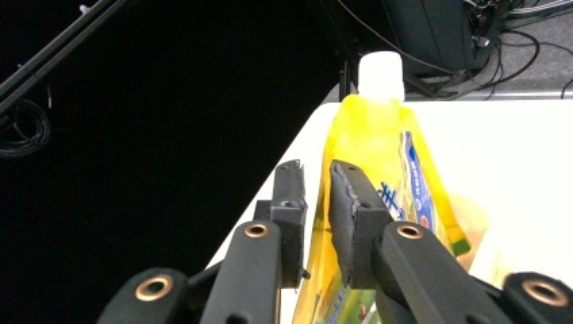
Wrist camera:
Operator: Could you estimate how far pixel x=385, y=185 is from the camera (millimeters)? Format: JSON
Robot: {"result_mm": 124}
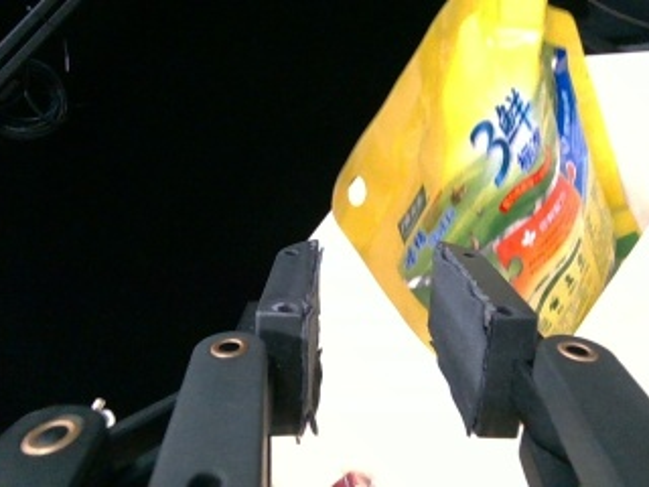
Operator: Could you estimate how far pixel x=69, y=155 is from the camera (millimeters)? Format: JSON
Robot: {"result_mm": 848}
